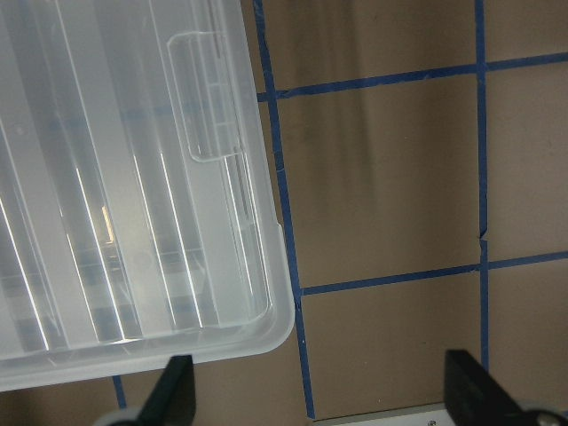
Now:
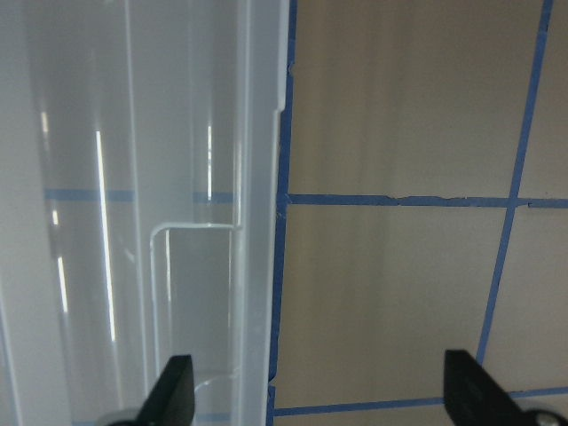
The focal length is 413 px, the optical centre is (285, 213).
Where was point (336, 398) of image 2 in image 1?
[541, 249]
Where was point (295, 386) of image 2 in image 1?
[503, 240]
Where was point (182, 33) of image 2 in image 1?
out of view
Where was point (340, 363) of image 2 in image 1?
[542, 214]
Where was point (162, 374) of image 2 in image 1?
on the gripper
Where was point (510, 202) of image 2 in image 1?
out of view
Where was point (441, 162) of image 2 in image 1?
out of view
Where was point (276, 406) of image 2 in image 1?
[489, 261]
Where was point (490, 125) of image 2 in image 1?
out of view
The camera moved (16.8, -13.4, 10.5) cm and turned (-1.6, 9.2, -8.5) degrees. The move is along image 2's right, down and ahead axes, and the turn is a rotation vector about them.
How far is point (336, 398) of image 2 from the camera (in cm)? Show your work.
Same point in image 1: (541, 249)
Lens distortion: small
With the camera's turn undone = (541, 249) rotated by (1.6, -9.2, 8.5) degrees = (450, 265)
Disparity in y = 265 - 398 = -133 px
Pixels from centre = 265 - 213 = 52 px
Depth = (focal length × move down - pixels from centre × move ahead) / disparity = (413 × (-13.4) - 52 × 10.5) / (-133) = (-5534.2 - 546) / (-133) = -6080.2 / (-133) = 45.7 cm
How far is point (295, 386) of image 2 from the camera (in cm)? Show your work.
Same point in image 1: (503, 240)
Lens distortion: small
With the camera's turn undone = (503, 240) rotated by (1.6, -9.2, 8.5) degrees = (419, 252)
Disparity in y = 252 - 386 = -134 px
Pixels from centre = 252 - 213 = 39 px
Depth = (focal length × move down - pixels from centre × move ahead) / disparity = (413 × (-13.4) - 39 × 10.5) / (-134) = (-5534.2 - 409.5) / (-134) = -5943.7 / (-134) = 44.4 cm
